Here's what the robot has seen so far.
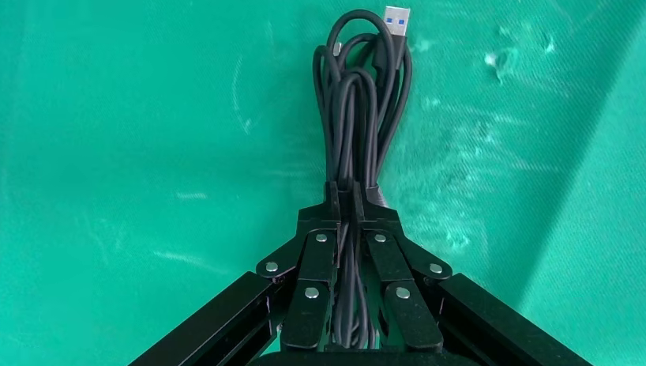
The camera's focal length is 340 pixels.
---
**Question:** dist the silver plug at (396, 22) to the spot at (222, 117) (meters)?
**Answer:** 0.107

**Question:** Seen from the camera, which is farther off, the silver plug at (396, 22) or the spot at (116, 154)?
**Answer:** spot at (116, 154)

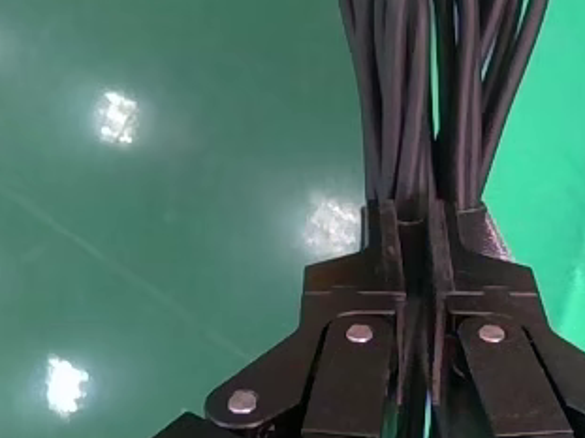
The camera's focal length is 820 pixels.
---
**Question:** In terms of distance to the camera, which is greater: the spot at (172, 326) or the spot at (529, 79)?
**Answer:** spot at (172, 326)

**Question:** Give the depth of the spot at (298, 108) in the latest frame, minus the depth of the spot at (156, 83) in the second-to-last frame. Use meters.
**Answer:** 0.267

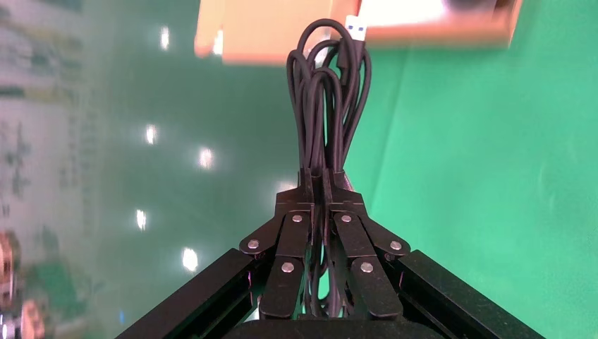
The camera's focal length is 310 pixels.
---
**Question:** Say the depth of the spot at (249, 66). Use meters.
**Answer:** 0.487

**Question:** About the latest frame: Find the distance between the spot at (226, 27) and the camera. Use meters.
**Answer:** 0.462

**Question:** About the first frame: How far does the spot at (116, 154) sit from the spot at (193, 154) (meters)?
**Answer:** 0.053

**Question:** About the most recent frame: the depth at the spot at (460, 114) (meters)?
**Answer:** 0.313

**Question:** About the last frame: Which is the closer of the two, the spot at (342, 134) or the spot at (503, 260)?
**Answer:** spot at (342, 134)

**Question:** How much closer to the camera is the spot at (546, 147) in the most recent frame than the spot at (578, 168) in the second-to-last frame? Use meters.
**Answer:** 0.100

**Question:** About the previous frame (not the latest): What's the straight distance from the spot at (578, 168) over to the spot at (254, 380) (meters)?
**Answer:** 0.297

